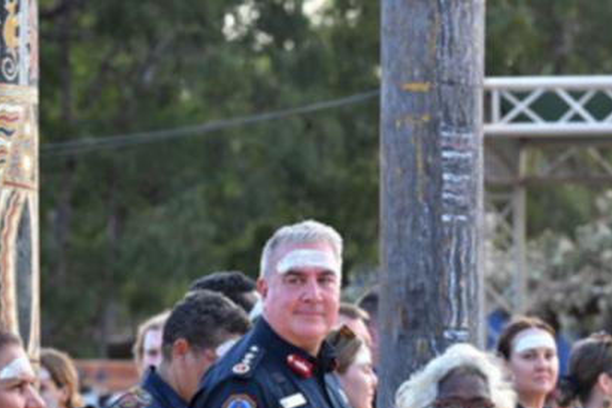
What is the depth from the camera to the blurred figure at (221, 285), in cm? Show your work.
Edge pixels: (196, 279), (257, 304)
Actual span across the view ~ 22.6 cm
Span in pixels = sqrt((257 - 196)**2 + (304 - 279)**2) = 66 px
Focal length ~ 3950 px
Distance = focal length * actual span / span in pixels = 3950 * 22.6 / 66 = 1352.6 cm
